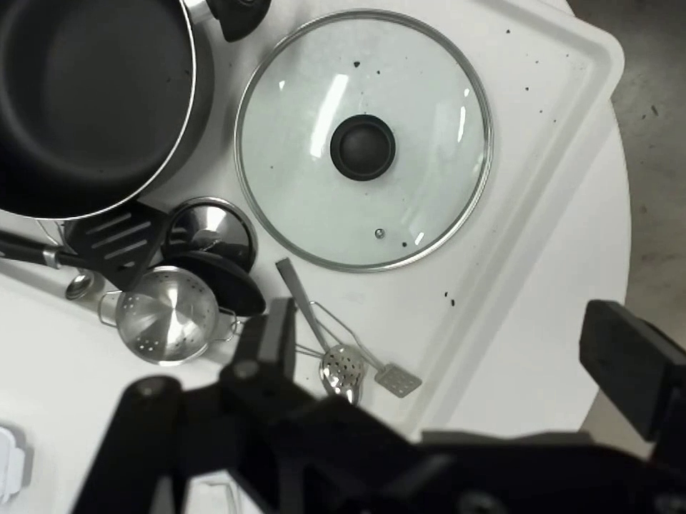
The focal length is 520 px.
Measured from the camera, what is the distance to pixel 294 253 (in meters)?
0.527

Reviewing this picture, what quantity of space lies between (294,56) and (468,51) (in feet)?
0.530

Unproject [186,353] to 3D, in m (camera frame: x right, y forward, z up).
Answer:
(-0.150, 0.501, -0.093)

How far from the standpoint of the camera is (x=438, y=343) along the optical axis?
0.548m

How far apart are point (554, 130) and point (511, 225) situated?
0.098 m

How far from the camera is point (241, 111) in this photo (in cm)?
50.8

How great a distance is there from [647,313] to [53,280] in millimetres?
1316

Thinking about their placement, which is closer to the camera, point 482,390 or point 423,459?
point 423,459

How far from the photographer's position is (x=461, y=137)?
50.0 cm

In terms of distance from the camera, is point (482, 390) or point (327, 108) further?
point (482, 390)

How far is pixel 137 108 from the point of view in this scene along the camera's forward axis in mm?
507

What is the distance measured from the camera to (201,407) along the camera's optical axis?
0.360ft

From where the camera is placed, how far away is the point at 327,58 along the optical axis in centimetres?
49.3

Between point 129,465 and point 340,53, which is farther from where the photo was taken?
point 340,53

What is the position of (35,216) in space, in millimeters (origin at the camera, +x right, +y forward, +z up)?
(-258, 438, 34)

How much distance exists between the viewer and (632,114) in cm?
120.8

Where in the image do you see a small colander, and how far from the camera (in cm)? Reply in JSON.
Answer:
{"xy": [166, 315], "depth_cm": 50.1}

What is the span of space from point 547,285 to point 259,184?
12.16 inches

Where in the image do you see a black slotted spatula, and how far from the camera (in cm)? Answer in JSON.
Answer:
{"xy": [118, 238], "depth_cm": 50.3}
